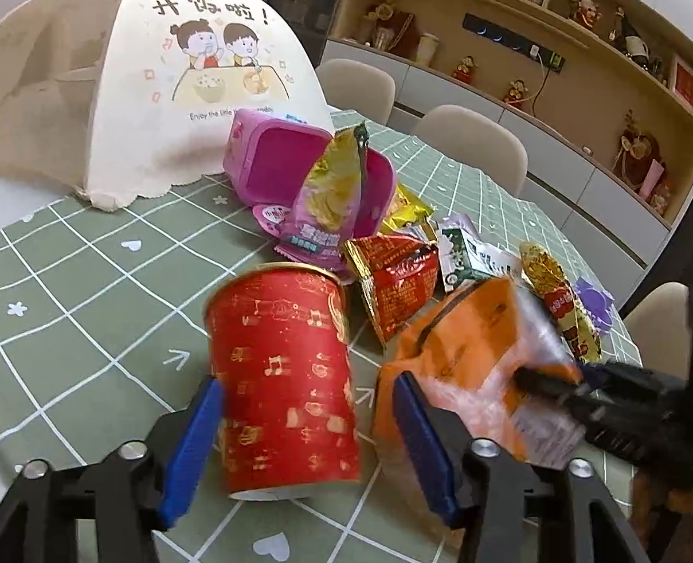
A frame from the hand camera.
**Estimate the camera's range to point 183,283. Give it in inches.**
8.1

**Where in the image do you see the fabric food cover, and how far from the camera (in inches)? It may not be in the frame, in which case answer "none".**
126,86, 9.4 in

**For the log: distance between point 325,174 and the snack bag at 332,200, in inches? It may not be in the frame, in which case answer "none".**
1.1

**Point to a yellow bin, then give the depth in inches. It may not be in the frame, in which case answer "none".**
none

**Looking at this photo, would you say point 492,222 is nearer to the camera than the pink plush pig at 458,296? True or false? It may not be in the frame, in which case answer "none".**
none

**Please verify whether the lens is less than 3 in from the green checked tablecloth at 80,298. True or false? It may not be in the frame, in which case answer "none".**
False

